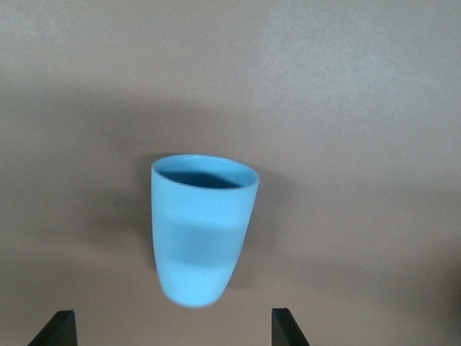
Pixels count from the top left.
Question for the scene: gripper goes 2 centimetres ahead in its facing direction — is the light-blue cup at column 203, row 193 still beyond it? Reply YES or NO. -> YES
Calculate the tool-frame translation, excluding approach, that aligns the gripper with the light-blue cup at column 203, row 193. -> 1.5 centimetres to the right and 5.6 centimetres up
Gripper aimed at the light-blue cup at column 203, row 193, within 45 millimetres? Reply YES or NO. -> NO
